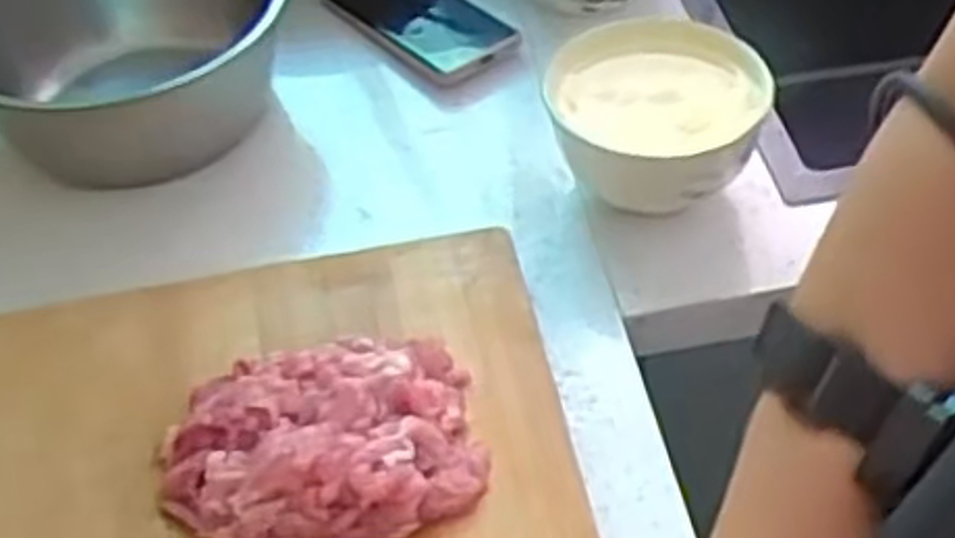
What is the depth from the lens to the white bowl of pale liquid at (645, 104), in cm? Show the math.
Edges: (544, 101), (774, 101)
Real size parallel to the image plane: about 14.6 cm
Size in the image = 774 - 544 = 230 px
Focal length: about 1200 px
Depth = focal length * real size / size in the image = 1200 * 14.6 / 230 = 76.2 cm
